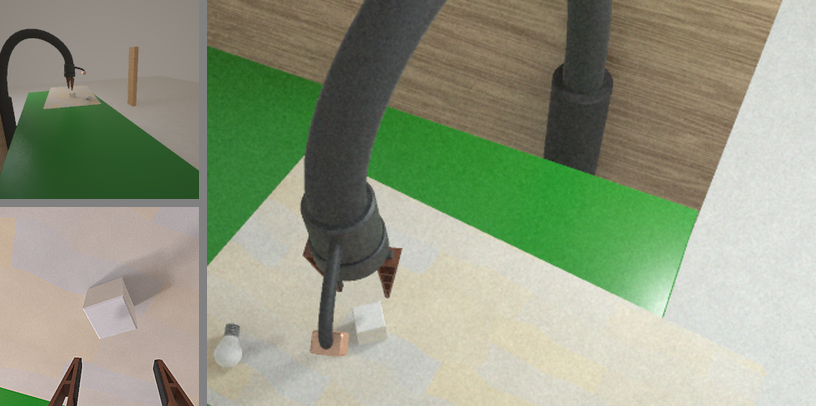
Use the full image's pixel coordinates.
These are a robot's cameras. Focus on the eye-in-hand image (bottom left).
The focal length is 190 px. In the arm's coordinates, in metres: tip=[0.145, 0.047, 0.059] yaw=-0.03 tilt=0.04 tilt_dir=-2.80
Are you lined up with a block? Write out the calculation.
Block: at (110, 309)
Spot straight below the gripper: (116, 312)
Gap right in the picture ≈ -0.006 m
Gap up in the picture ≈ 0.026 m
Picture right, in the arm's axes = (cos(yaw), sin(yaw)) = (cos(-0.03), sin(-0.03)) = (1.000, -0.030)
Picture up, in the arm's axes = (-sin(yaw), cos(yaw)) = (0.030, 1.000)
Move = gap right × picture right + gap up × picture up = -0.006 × (1.000, -0.030) + 0.026 × (0.030, 1.000) = (-0.005, 0.026) m
Goal = tip + move = (0.145, 0.047) + (-0.005, 0.026) = (0.140, 0.073) m
Distance to move = √((-0.005)² + 0.026²) = 0.026 m
Lined up (within 0.02 m)? 0.026 ≥ 0.02, so no
